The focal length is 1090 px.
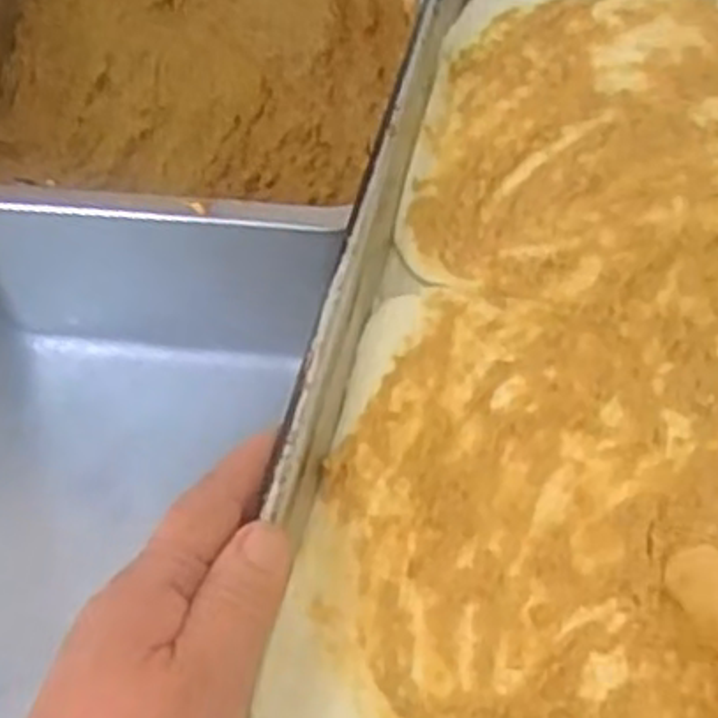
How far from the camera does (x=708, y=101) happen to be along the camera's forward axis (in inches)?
18.17

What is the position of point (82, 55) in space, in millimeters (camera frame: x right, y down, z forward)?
(-167, -183, 641)

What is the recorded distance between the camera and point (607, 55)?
1.558 ft

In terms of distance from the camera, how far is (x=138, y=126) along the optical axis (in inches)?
24.51

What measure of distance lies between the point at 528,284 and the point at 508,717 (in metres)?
0.152

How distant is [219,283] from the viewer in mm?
608

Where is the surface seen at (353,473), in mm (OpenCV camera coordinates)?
(-2, 38, 369)

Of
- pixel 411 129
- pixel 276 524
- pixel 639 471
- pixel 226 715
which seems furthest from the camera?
pixel 411 129

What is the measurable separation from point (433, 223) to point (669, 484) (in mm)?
129

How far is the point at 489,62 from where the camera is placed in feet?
1.538

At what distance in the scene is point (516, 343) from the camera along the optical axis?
15.44 inches

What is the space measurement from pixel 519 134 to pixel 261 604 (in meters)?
0.227

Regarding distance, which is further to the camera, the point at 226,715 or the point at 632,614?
the point at 632,614

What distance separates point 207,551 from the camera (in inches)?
12.56

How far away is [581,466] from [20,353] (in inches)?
14.53

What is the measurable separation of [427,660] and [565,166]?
0.670 feet

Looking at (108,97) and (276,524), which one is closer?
(276,524)

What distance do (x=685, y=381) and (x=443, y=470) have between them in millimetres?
92

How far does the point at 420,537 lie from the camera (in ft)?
1.168

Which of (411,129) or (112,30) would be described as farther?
(112,30)

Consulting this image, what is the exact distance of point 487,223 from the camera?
0.418 metres

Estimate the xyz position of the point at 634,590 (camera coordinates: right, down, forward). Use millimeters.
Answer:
(85, 71, 349)

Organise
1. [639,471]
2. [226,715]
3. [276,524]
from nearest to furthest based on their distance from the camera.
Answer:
[226,715]
[276,524]
[639,471]
